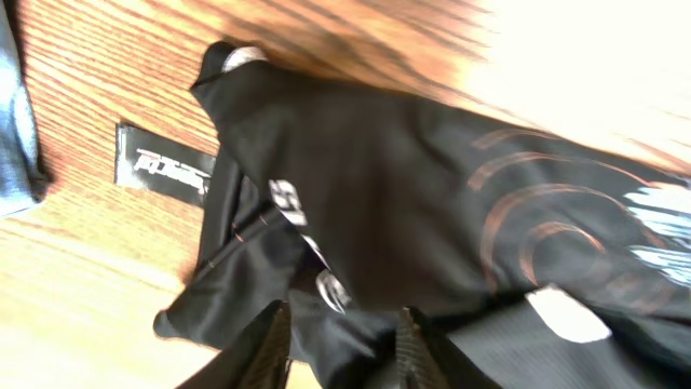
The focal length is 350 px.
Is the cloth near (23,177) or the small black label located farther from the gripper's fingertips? cloth
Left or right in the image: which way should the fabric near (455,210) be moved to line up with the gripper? left
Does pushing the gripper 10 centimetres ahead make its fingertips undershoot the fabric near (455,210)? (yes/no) no
